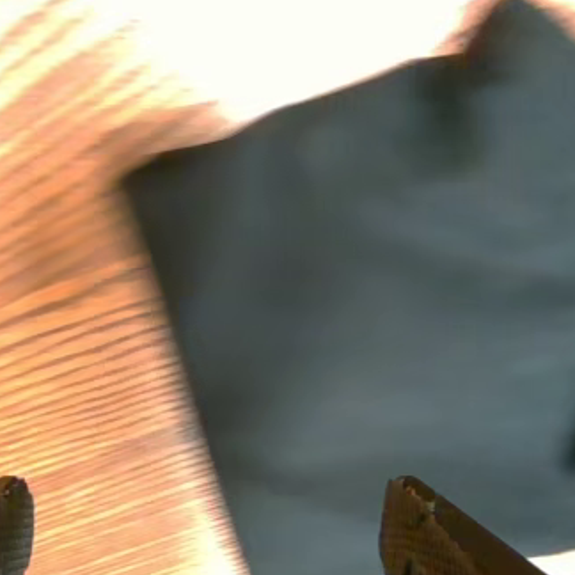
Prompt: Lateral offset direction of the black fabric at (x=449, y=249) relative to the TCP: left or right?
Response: right

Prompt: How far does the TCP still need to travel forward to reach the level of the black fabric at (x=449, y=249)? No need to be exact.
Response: about 13 cm

